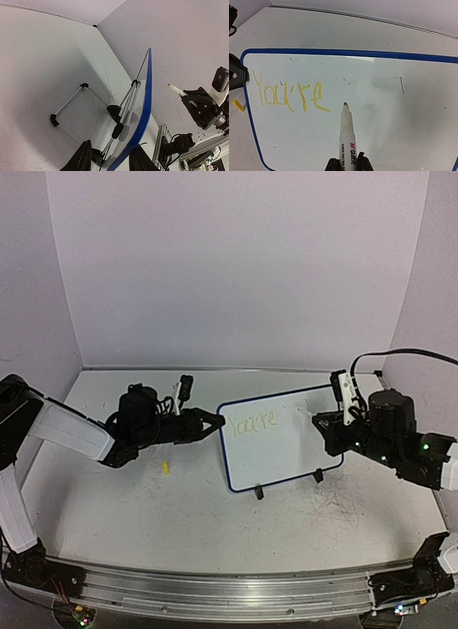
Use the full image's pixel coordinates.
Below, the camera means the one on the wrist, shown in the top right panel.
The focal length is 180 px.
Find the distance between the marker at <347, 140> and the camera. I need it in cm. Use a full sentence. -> The camera sees the marker at <347, 140> at a depth of 10.4 centimetres.
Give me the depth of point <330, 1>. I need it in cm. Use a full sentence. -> From the lens, point <330, 1> is about 66.3 centimetres away.
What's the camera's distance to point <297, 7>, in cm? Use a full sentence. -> The camera sees point <297, 7> at a depth of 75.6 centimetres.
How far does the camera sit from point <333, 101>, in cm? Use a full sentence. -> From where the picture was taken, point <333, 101> is about 20.3 centimetres away.
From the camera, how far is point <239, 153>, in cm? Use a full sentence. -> Point <239, 153> lies at roughly 33.1 centimetres from the camera.
